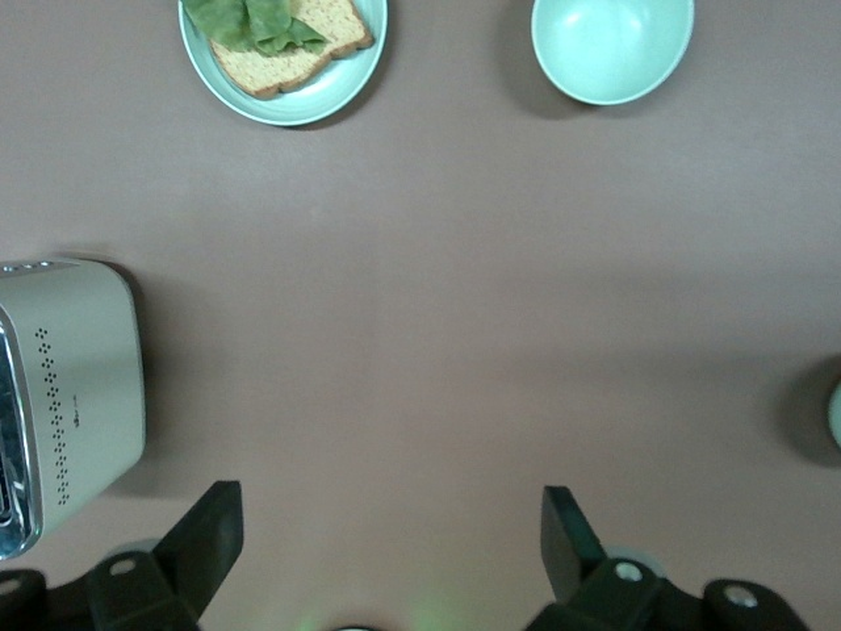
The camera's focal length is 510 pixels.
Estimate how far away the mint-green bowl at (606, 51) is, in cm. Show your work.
Actual span ≈ 12.6 cm
Opposite edges: (536, 52), (683, 52)
Span in pixels = 683 − 536 = 147 px
Distance from the camera = focal length × actual span / span in pixels = 510 × 12.6 / 147 = 43.7 cm
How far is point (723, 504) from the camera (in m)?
0.582
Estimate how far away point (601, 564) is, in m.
0.111
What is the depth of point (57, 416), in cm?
45.0
